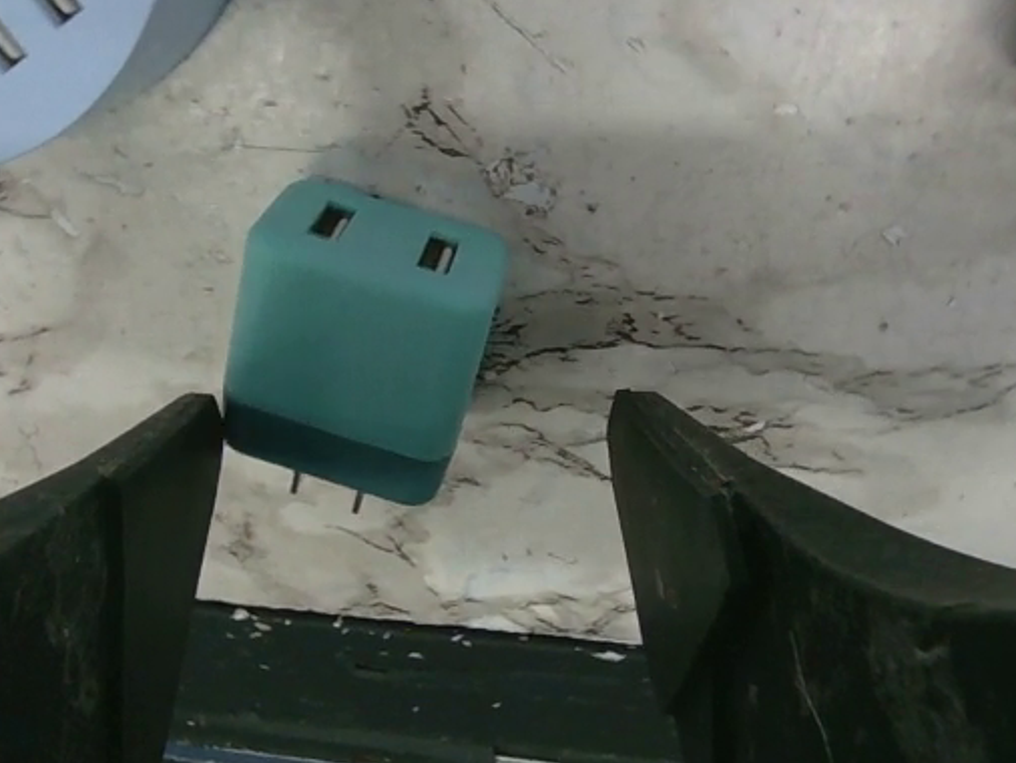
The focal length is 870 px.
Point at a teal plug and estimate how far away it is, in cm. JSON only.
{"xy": [372, 278], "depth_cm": 13.1}
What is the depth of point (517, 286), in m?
0.16
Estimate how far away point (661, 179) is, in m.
0.14
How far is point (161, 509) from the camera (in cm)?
11.4
